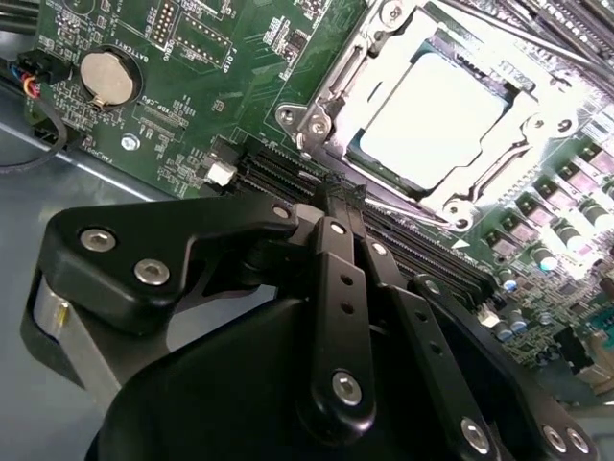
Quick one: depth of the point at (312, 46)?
13.8 cm
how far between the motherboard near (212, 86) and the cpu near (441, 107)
8.8 cm
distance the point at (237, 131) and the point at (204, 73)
2.5 cm
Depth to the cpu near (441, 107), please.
13.9 cm
